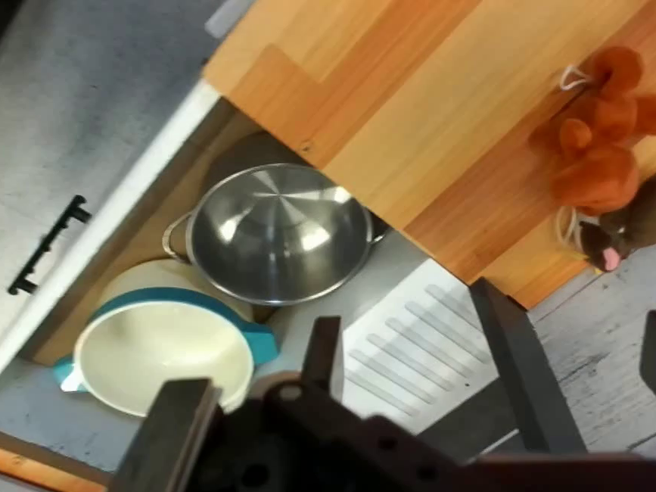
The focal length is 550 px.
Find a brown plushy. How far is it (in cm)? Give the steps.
Position in the image: (610, 116)
Endpoints: (568, 205), (642, 63)
Size in pixels = sqrt((642 - 568)^2 + (205 - 63)^2) = 160 px
Actual size ≈ 7.4 cm
Distance from the camera = focal length * actual size / size in pixels = 550 * 7.4 / 160 = 25.4 cm
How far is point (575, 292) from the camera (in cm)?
35.0
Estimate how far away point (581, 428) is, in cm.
30.7
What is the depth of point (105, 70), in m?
0.820
